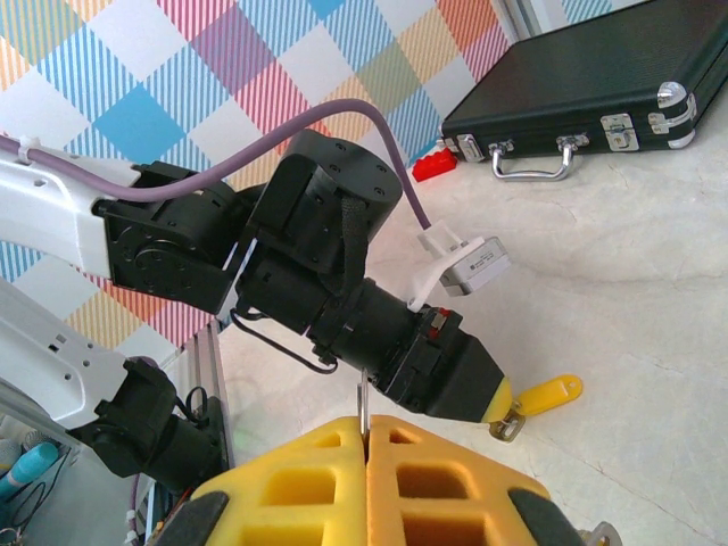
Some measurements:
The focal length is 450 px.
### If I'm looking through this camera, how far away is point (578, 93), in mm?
454 millimetres or so.

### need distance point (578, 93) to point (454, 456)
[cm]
Close to 48.6 centimetres.

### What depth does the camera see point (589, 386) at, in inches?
I'd estimate 12.1 inches.

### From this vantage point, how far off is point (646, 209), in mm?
Around 385 millimetres.

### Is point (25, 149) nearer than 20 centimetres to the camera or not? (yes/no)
No

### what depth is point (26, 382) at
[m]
The camera is 0.370 metres from point (26, 382).

